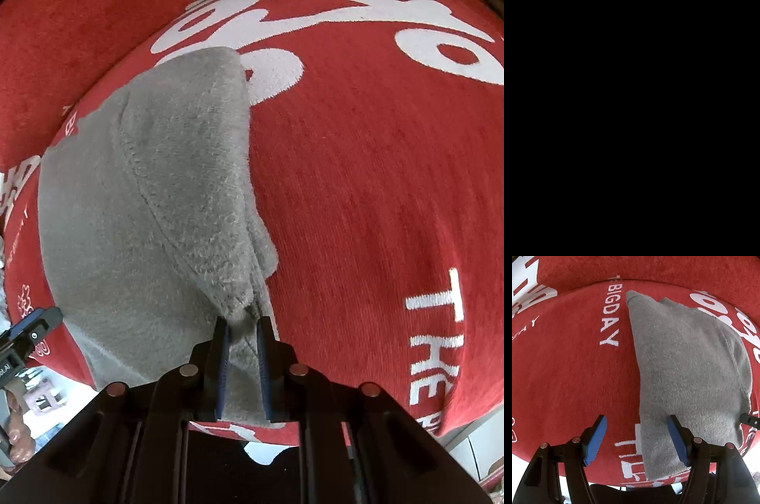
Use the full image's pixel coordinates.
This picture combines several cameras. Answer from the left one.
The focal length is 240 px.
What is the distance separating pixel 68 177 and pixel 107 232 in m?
0.082

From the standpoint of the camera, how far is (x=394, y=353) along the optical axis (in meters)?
0.120

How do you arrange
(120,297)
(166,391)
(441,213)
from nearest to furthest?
(166,391), (441,213), (120,297)

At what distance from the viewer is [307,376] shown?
7.2cm

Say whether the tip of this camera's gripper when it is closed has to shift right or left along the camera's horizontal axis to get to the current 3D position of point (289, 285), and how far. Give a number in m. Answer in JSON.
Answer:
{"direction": "right", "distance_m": 0.027}

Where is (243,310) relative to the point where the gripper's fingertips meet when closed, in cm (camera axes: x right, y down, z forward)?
(0.0, -1.4, -1.2)

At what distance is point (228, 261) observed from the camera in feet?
0.364

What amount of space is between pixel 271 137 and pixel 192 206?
69 mm

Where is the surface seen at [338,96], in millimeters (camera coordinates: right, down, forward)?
(55, -99, 121)

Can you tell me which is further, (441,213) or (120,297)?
(120,297)

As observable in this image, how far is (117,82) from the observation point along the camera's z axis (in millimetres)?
208

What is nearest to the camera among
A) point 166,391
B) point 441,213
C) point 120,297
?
point 166,391

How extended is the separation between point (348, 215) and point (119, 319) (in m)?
0.160

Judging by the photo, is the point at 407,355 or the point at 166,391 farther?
the point at 407,355

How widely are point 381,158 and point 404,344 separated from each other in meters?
0.111

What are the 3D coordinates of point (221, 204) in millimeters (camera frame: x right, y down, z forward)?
(-14, -22, 109)

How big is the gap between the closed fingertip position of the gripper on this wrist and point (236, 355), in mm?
16

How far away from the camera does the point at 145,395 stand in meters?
0.066

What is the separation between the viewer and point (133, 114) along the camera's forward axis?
125 millimetres

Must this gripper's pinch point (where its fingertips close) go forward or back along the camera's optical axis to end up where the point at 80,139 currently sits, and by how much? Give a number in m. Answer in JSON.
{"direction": "forward", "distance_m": 0.035}

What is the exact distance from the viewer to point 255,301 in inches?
4.71

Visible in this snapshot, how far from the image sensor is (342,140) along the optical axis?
4.85 inches

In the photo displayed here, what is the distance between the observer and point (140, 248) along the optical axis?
13.0 cm

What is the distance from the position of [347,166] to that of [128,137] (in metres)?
0.135

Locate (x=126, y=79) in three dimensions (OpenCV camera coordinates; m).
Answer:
(-0.147, -0.209, 0.201)

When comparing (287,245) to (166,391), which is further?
(287,245)

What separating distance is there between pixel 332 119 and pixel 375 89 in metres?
0.040
